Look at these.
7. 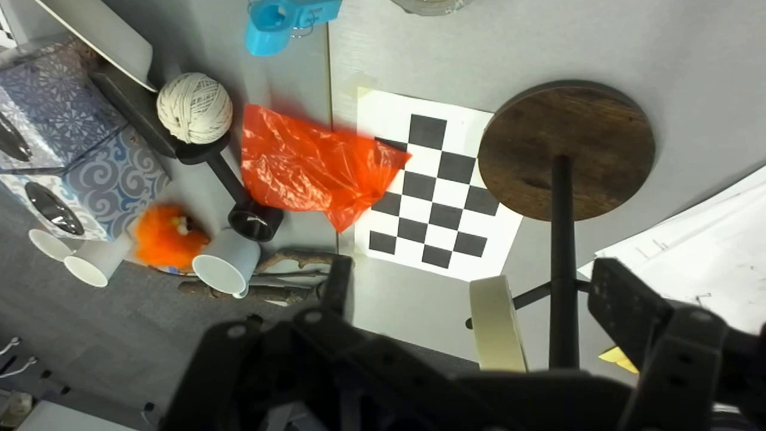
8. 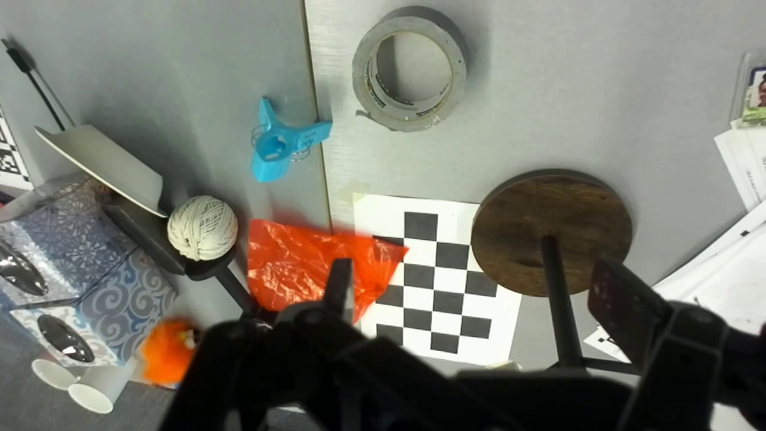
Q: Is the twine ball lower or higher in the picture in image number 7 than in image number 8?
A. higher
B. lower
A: A.
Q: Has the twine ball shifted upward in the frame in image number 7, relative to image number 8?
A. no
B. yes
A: B.
